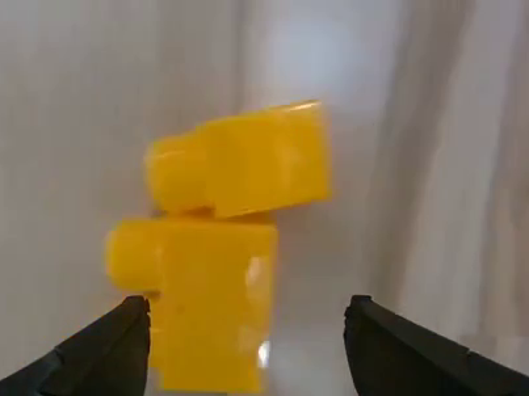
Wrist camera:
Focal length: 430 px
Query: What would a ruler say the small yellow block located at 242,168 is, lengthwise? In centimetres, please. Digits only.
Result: 5.9
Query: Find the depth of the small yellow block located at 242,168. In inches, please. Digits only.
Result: 5.3
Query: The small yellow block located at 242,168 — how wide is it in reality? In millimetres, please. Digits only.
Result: 31
